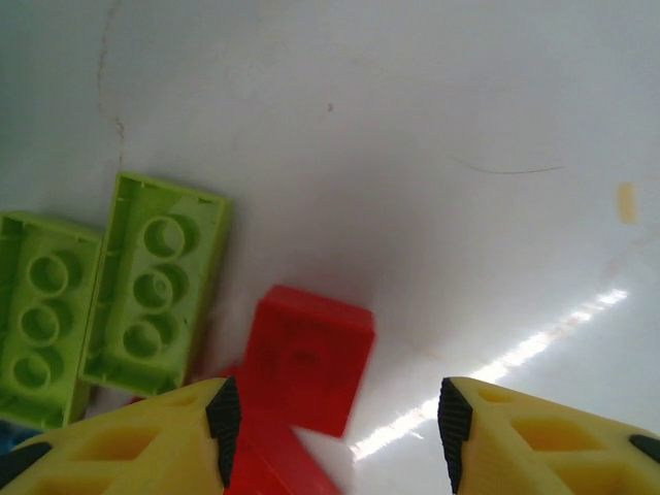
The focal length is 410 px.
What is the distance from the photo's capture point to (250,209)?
125mm

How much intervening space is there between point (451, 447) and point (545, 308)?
0.060 meters

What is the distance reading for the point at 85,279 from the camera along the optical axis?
124 millimetres

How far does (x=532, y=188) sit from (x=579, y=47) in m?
0.041

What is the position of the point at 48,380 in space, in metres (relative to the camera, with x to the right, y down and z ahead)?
(-0.086, 0.041, 0.123)

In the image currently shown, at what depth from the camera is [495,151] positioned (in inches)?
4.67

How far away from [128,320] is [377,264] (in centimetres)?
7.8

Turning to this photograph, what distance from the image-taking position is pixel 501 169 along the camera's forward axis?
0.119 metres

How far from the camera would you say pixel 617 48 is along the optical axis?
11.3 centimetres

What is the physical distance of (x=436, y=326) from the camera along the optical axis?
0.415 ft

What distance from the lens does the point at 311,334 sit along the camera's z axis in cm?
10.7

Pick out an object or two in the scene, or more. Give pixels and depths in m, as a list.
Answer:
- red lego [310,361]: 0.109 m
- bench [433,155]: 0.120 m

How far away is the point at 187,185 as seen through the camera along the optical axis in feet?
0.412

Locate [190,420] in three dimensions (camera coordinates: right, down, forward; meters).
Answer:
(-0.024, 0.030, 0.070)

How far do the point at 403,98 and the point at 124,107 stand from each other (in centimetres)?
8.5
